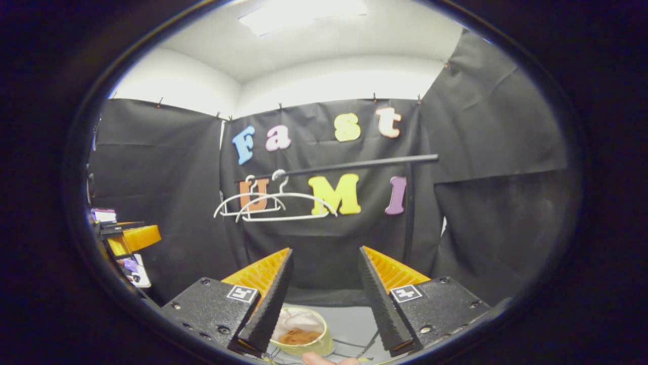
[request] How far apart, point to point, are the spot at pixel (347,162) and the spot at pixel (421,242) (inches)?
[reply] 31.8
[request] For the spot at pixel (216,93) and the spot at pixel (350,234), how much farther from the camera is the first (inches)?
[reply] 13.9
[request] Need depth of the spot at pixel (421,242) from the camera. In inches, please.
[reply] 35.5
